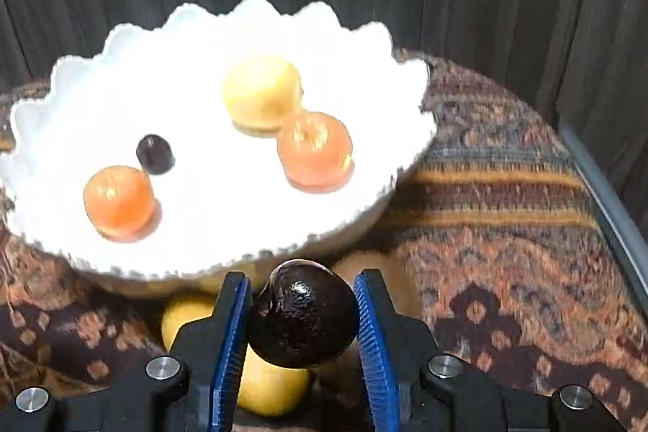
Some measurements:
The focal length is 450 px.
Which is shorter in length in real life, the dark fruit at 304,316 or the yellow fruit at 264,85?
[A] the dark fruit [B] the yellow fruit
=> [A] the dark fruit
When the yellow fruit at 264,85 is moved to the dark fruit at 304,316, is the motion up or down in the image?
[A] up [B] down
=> [B] down
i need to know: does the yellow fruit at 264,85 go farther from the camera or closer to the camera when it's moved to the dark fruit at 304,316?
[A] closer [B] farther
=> [A] closer
